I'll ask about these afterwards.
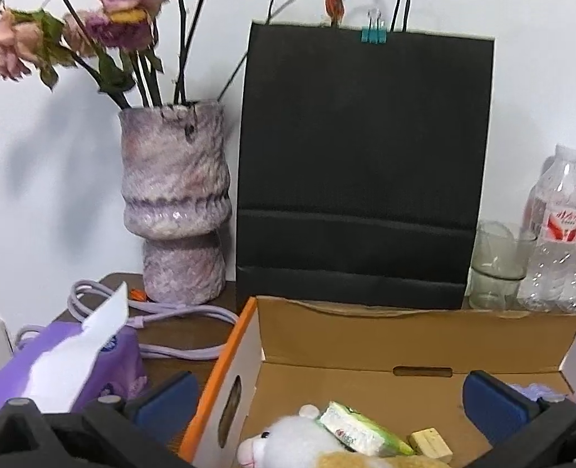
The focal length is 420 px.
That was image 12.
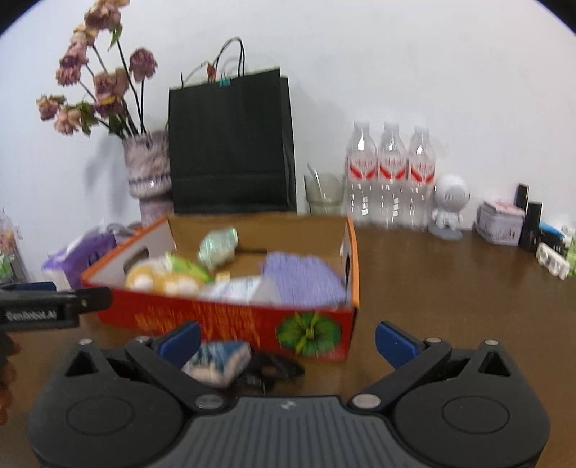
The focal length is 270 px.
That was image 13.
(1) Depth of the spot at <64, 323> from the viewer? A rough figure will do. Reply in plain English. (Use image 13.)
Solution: Judging by eye, the spot at <64, 323> is 5 inches from the camera.
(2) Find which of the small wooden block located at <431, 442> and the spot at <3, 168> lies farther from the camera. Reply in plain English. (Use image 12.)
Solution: Of the two, the small wooden block located at <431, 442> and the spot at <3, 168>, the farther is the spot at <3, 168>.
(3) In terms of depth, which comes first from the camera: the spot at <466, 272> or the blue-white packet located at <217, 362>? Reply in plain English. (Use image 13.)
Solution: Of the spot at <466, 272> and the blue-white packet located at <217, 362>, the camera is closer to the blue-white packet located at <217, 362>.
